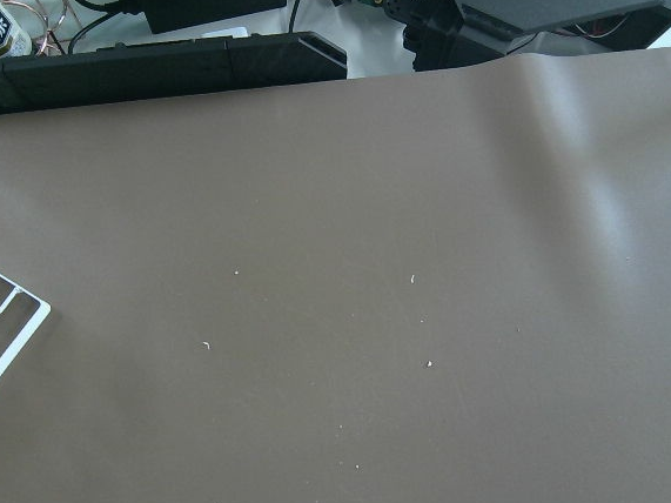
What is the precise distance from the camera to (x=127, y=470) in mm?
403

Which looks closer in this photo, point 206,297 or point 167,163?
point 206,297

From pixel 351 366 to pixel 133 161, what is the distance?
10.24 inches

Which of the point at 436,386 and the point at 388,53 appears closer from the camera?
the point at 436,386

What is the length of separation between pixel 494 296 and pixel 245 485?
0.25 metres

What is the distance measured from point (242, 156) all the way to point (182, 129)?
0.199 feet

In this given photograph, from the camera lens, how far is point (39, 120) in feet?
1.62

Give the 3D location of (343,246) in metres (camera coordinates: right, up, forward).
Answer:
(0.007, 0.004, 0.466)

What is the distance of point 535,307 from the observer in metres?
0.45

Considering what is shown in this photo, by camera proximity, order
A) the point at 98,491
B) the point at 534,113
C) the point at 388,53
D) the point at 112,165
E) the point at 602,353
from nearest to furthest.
1. the point at 98,491
2. the point at 602,353
3. the point at 112,165
4. the point at 534,113
5. the point at 388,53

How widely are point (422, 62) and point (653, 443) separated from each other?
433 millimetres

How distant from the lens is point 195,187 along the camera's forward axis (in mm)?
478

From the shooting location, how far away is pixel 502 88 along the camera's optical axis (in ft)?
1.71

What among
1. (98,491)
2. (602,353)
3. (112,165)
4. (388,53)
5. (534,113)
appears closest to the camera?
(98,491)

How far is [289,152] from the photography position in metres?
0.49

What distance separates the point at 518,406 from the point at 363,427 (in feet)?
0.41

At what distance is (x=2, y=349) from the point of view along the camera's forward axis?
42.7cm

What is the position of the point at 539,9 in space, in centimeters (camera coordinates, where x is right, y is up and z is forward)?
(19.8, 23.4, 52.9)

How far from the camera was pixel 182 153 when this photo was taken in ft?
1.60

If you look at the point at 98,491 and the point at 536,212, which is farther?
the point at 536,212

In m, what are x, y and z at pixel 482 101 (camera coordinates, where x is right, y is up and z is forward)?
(0.139, 0.142, 0.517)

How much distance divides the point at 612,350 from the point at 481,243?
0.452 feet

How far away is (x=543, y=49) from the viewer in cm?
66.2
